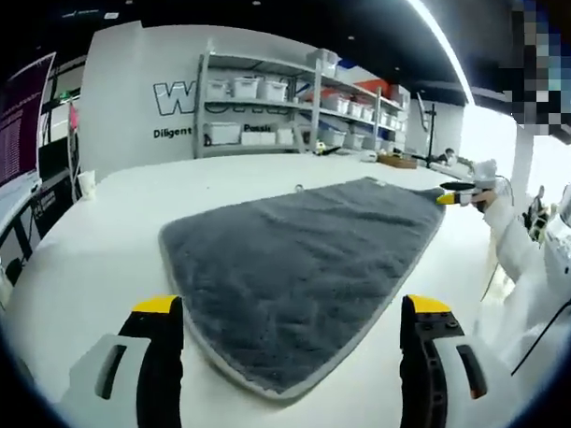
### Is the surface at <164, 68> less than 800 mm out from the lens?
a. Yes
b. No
b. No

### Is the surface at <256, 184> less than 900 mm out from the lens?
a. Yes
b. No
a. Yes

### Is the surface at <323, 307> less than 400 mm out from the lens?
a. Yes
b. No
a. Yes

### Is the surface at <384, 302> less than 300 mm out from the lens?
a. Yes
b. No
a. Yes

